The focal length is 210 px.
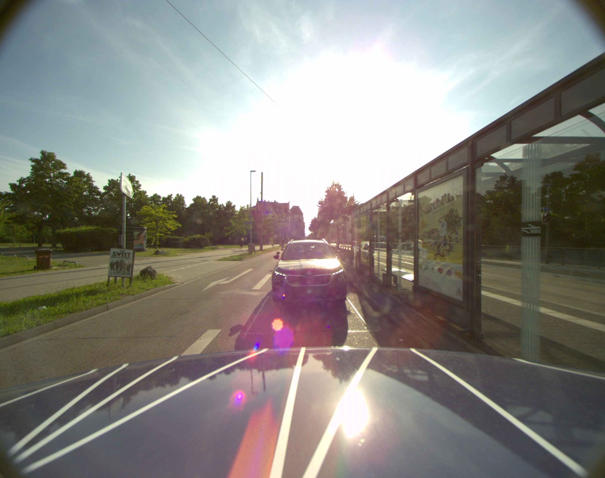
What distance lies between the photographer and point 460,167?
2.81 m

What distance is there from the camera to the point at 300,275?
4511 mm

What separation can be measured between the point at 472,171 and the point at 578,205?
27678 mm

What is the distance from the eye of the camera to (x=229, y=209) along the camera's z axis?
60.7 metres

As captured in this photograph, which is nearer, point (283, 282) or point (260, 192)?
point (283, 282)

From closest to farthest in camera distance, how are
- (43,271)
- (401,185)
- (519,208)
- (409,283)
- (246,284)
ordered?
(409,283), (401,185), (246,284), (43,271), (519,208)

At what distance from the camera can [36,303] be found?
5.28 m

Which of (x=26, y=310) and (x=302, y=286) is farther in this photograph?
(x=26, y=310)

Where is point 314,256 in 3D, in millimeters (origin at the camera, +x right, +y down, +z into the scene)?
(350, 482, 6663)

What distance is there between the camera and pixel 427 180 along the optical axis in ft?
11.8

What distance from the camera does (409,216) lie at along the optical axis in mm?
7884

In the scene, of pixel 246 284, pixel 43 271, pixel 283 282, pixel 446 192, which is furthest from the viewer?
pixel 43 271

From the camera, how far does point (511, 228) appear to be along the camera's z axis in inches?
870

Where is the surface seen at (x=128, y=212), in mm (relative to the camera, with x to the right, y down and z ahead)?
(-31930, -5145, 38678)

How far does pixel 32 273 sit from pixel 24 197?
3406 centimetres

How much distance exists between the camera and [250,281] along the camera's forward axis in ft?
28.7

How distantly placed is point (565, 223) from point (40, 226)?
72861 mm

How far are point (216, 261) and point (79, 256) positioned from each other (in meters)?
13.6

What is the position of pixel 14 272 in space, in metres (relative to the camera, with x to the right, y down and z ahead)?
(-12.98, 1.38, 9.55)

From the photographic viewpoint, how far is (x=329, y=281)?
4.47 metres

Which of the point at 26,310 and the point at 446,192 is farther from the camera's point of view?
the point at 26,310

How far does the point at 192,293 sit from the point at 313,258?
13.6 feet

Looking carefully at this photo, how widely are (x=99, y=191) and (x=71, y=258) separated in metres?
30.8
